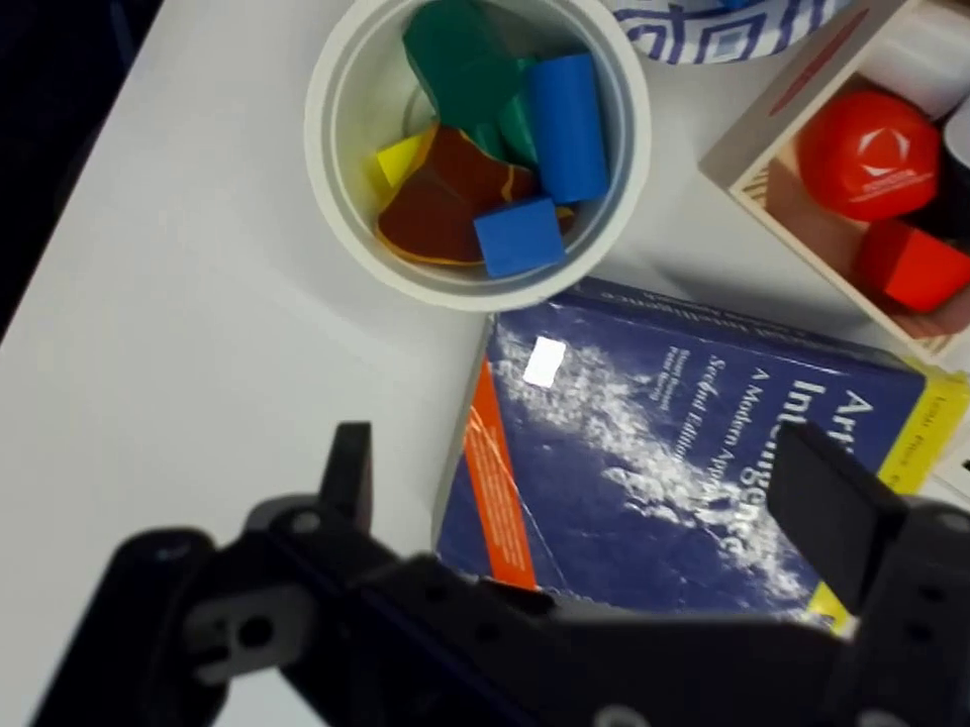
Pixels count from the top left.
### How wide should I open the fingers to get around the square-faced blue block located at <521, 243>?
The square-faced blue block located at <521, 243> measures 3.8 cm across.

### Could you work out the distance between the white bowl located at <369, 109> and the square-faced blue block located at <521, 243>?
Taking depth into account, the white bowl located at <369, 109> and the square-faced blue block located at <521, 243> are 10.0 cm apart.

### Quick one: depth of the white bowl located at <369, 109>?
From where the picture was taken, the white bowl located at <369, 109> is about 36.3 cm away.

